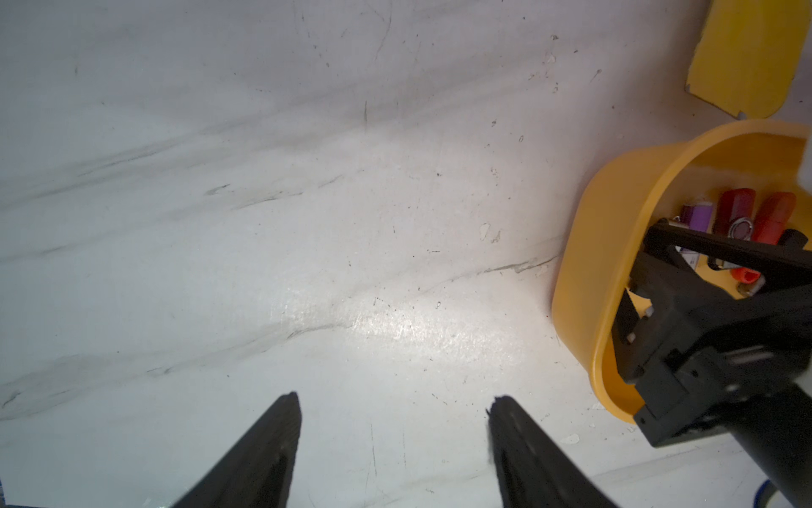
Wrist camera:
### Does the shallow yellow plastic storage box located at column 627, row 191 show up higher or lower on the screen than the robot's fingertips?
higher

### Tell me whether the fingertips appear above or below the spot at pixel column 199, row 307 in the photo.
below

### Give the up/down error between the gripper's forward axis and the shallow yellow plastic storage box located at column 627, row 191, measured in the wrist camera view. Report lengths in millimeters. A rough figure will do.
up: 46 mm

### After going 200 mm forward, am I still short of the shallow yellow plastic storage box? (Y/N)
N

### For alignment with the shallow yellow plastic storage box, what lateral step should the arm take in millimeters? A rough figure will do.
right: 121 mm

